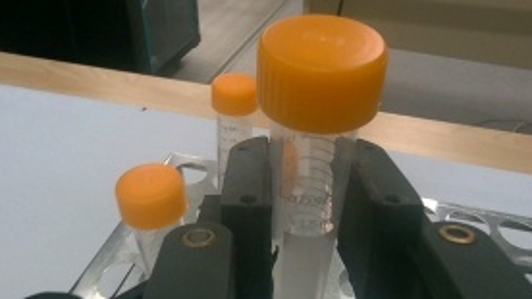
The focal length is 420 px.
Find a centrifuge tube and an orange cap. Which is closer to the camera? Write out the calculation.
Centrifuge tube: pixel (232, 85), depth ≈ 17.9 cm
Orange cap: pixel (149, 190), depth ≈ 12.6 cm
Compare the depths: 12.6 < 17.9
Closer: orange cap
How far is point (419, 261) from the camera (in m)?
0.074
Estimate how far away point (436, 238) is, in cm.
7.2
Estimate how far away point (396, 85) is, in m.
1.927
